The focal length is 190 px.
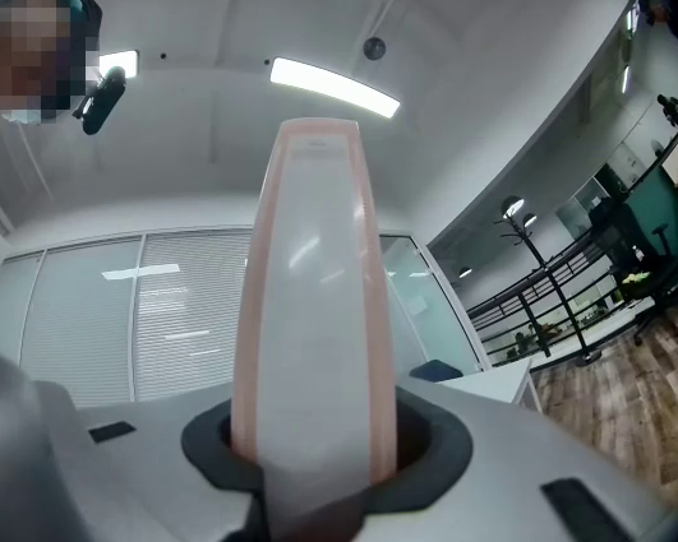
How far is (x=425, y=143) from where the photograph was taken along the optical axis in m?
2.464

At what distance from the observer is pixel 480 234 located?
452.0cm

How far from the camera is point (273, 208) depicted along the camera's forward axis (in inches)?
3.39

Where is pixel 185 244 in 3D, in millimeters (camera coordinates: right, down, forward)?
(-1221, -225, 1272)

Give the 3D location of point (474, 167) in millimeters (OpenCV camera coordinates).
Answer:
(1660, -1258, 1957)

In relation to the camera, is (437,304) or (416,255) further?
(416,255)

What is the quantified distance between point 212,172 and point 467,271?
6.037m

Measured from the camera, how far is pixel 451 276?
16.992 feet

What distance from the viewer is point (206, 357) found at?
944 millimetres

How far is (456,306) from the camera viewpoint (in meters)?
2.284

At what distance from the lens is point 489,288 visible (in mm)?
4378

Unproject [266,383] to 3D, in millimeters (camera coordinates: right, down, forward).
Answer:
(-25, 40, 59)

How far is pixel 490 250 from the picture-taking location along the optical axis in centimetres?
431.4

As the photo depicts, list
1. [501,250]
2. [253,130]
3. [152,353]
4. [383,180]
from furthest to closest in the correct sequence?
[501,250] > [383,180] > [253,130] > [152,353]

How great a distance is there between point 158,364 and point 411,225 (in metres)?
3.290

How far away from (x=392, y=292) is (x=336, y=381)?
6.300 feet

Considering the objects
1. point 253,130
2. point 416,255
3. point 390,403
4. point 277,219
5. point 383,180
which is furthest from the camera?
point 383,180

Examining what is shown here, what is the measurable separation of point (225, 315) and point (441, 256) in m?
5.548

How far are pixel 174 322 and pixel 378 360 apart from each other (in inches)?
55.75

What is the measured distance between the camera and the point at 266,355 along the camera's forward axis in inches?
2.47

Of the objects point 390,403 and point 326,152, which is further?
point 326,152

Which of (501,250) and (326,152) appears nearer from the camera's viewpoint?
(326,152)
